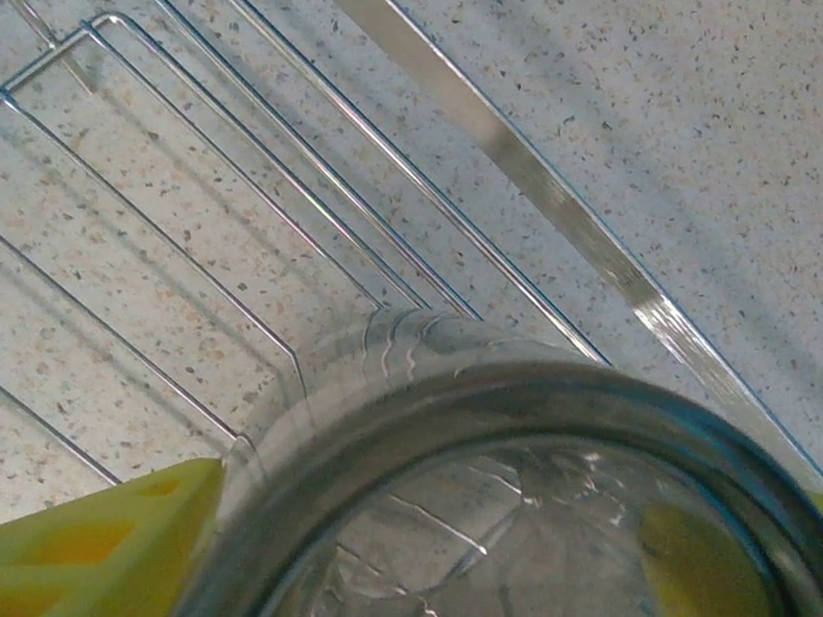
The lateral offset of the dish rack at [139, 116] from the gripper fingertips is 0.106m to the left.
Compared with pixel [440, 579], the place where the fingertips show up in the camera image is higher.
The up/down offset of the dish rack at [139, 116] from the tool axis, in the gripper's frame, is 0.040m up.
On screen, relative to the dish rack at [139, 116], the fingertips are lower.
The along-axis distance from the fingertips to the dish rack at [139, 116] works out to 0.126m.
